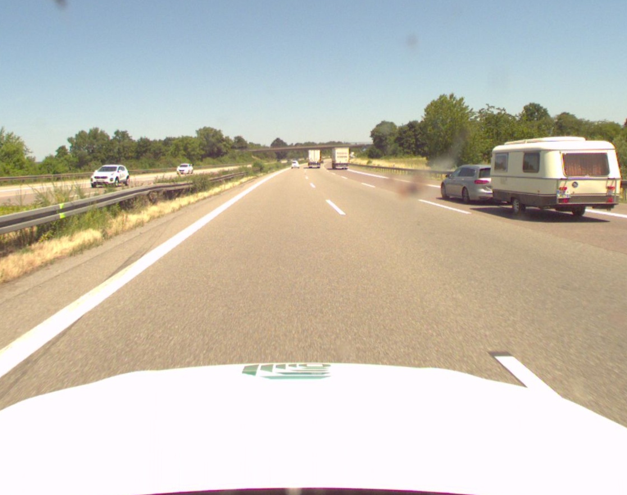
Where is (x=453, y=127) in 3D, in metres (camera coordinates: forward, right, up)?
(57.34, 14.69, 12.67)

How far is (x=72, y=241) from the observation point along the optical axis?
10.6 meters

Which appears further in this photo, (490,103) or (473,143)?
(490,103)

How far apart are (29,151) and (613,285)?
2322 inches

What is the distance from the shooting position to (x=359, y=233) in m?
11.8

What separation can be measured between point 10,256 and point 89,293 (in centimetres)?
378

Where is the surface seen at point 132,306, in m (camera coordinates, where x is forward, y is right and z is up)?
(5.89, -1.95, -0.60)

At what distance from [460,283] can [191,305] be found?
3.35 m

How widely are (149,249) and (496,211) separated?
1102cm

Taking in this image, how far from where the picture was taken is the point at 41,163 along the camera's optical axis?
188 feet

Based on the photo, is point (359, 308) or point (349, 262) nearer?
point (359, 308)

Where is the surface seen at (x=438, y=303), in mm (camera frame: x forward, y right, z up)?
(6075, 1308, -557)

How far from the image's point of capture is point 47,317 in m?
5.49

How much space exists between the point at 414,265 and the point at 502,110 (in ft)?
209

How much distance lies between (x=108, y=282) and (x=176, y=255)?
2.17 m

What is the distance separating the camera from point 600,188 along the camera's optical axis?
12.7 m

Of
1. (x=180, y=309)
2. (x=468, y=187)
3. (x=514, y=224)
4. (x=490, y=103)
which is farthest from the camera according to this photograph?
(x=490, y=103)

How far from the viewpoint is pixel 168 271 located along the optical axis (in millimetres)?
7770

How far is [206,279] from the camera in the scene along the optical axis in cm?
733

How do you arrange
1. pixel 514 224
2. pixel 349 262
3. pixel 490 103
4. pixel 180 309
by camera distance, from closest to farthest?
pixel 180 309 → pixel 349 262 → pixel 514 224 → pixel 490 103

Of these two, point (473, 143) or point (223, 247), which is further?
point (473, 143)

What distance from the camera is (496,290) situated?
22.5 ft

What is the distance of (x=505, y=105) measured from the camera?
209 ft
